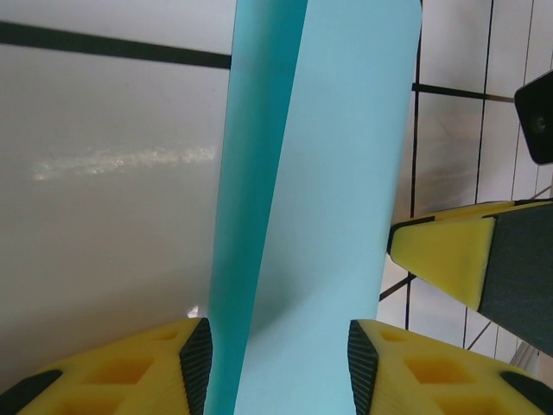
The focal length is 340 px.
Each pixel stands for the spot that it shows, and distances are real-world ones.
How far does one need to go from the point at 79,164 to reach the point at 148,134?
17 millimetres

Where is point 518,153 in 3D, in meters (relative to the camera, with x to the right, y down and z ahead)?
(0.225, -0.052, 0.313)

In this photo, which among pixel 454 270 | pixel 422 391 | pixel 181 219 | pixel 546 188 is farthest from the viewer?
pixel 546 188

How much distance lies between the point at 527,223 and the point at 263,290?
0.098 meters

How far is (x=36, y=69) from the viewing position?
65mm

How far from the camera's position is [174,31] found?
0.082m

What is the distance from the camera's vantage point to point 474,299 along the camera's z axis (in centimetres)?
12.5

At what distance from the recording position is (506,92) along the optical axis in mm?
265

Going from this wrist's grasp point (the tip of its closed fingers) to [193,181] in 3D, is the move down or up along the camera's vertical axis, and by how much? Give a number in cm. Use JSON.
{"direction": "up", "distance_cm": 4.2}

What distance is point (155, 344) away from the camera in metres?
0.075

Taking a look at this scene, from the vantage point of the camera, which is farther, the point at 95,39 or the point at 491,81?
the point at 491,81

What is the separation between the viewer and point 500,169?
0.282 metres

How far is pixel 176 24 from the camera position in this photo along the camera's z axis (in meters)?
0.082

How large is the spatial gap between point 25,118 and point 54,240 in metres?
0.025

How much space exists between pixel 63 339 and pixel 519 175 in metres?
0.384

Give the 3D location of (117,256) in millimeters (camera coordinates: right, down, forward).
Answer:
(-37, 11, 80)

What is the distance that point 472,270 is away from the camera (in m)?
0.126

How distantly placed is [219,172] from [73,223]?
3.8cm

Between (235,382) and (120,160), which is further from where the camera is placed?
(235,382)

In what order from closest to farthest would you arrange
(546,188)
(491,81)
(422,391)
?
(422,391) → (491,81) → (546,188)

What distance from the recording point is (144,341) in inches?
3.01

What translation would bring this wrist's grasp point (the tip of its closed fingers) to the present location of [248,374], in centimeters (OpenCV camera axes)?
(-1.0, 1.8, 1.4)

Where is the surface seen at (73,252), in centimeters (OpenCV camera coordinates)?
(-4.4, 0.9, 7.3)

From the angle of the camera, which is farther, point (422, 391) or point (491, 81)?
point (491, 81)

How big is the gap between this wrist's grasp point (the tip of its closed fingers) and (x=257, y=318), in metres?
0.015

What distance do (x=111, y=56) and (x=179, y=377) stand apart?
0.069m

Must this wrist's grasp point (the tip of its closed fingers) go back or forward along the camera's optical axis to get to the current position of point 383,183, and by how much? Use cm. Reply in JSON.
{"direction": "forward", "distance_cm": 5.3}
